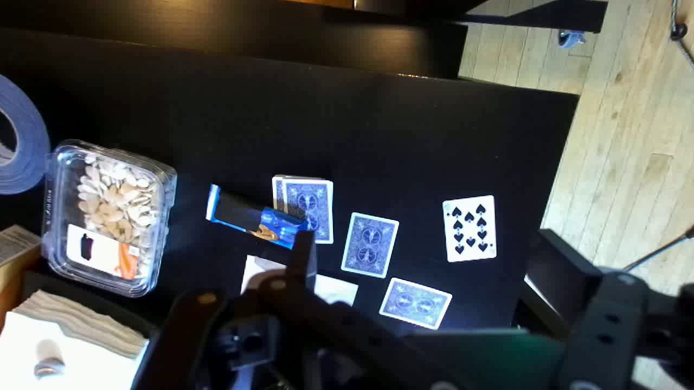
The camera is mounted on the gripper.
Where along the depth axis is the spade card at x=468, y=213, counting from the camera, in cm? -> It's 51.6 cm away.
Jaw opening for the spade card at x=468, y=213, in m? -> 0.065 m or so.
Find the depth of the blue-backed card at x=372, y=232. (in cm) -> That's 53.7 cm.
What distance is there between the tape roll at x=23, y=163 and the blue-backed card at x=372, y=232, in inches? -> It comes to 17.5 in.
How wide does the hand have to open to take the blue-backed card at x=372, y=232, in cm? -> Just about 6.4 cm.
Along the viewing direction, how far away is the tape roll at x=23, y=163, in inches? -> Around 19.3 in.
